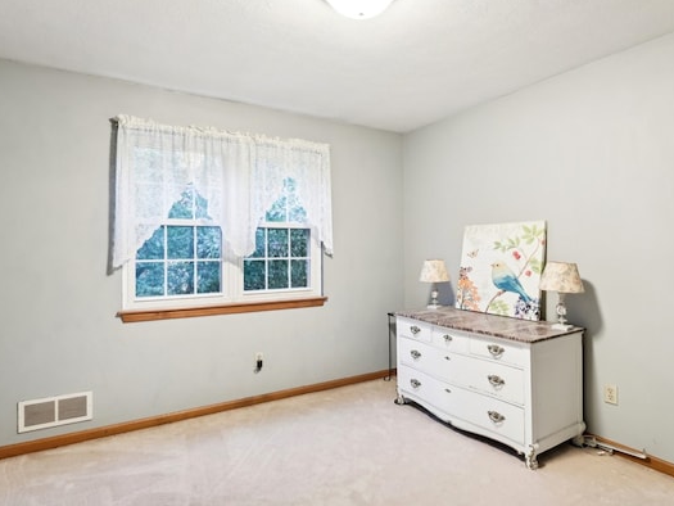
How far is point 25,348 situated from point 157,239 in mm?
1072

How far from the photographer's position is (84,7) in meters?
1.99

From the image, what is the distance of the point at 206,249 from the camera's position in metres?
3.26

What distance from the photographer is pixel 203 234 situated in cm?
324

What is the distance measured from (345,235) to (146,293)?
5.97ft

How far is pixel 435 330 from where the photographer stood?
3.02m

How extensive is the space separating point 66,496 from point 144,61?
2.55m

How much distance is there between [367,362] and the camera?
13.2 feet

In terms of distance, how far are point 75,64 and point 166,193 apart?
98 cm

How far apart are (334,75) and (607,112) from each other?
1802 mm

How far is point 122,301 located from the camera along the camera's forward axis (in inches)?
114

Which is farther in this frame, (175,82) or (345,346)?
(345,346)

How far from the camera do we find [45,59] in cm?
252

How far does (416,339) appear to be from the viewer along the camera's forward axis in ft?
10.5

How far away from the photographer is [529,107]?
3.02 m

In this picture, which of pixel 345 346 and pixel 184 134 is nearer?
pixel 184 134

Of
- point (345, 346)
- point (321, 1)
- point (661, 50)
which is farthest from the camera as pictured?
point (345, 346)

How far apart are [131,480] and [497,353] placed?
7.44ft

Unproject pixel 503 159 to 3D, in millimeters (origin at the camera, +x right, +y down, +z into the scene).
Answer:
(1335, -746, 3218)

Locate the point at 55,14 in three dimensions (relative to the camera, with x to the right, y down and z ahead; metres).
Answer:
(-1.46, -1.24, 2.05)

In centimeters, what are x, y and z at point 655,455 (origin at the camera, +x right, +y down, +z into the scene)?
(185, 118, 238)

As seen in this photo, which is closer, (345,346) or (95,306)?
(95,306)

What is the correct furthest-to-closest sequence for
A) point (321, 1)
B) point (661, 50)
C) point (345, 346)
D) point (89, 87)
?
point (345, 346) > point (89, 87) > point (661, 50) > point (321, 1)
